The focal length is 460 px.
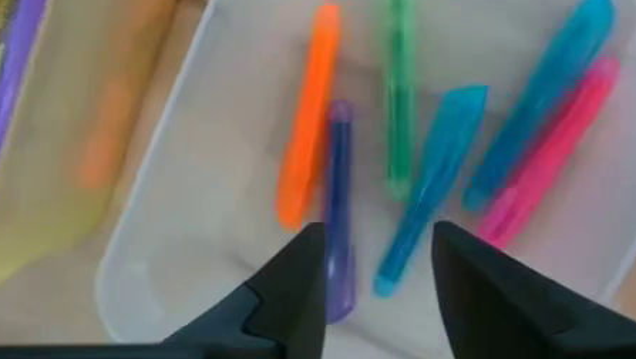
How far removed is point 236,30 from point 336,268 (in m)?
0.107

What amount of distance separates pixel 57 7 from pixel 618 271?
0.211m

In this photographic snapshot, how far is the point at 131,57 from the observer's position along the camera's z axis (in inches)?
7.66

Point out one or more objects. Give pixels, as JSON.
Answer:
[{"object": "clear bin", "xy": [178, 257]}]

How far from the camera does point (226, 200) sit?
0.670ft

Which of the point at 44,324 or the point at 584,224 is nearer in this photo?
the point at 584,224

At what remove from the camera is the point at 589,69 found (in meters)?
0.157

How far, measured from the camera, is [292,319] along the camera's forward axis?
0.219 feet

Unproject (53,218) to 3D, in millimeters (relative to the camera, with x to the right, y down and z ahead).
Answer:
(-107, 16, 195)

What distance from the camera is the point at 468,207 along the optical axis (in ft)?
0.574

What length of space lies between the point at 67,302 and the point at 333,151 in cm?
15.2

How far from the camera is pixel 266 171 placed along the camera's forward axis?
0.198 meters

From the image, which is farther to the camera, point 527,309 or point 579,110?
point 579,110

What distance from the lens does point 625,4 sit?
0.512ft

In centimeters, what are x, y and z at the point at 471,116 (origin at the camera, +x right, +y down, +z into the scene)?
(5.7, -2.4, 16.9)

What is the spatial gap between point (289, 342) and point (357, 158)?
12.7 cm

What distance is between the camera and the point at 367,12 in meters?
0.181
